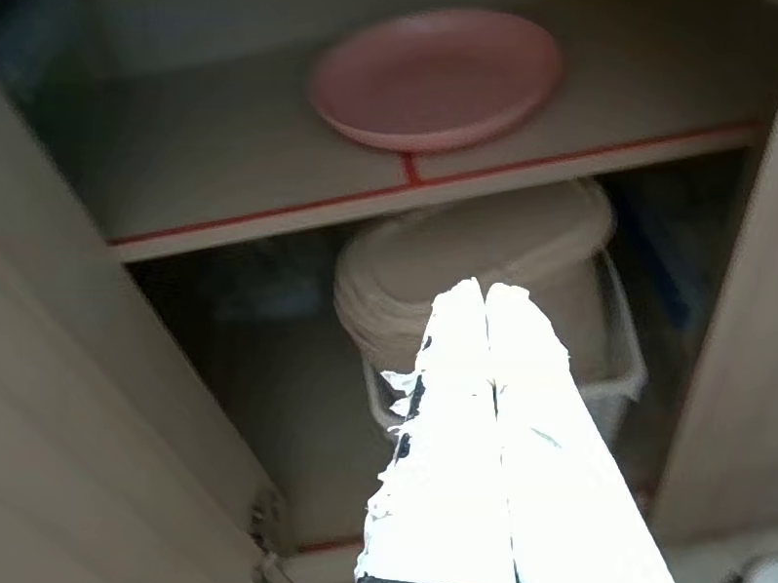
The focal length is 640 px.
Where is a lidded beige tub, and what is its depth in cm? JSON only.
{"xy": [480, 250], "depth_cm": 52.8}
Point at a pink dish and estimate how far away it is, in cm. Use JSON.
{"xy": [437, 75], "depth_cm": 52.4}
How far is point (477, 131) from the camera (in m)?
0.448
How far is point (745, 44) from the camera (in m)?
0.503
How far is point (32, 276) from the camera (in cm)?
34.5
